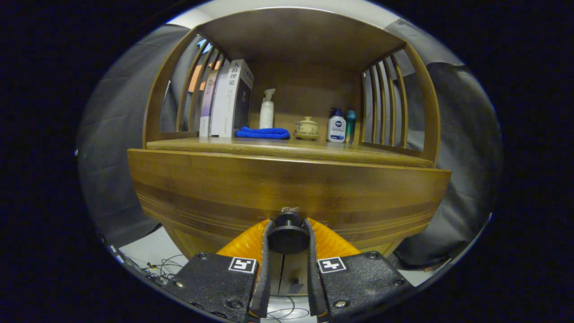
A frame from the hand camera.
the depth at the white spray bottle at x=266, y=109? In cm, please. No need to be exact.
45

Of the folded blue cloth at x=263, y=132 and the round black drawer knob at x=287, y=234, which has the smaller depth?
round black drawer knob

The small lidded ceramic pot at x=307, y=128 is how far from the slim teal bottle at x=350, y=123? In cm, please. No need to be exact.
18

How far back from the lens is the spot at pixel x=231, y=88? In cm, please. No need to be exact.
31

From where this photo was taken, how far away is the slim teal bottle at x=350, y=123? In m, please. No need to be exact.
0.49

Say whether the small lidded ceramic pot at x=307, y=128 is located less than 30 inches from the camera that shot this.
Yep.

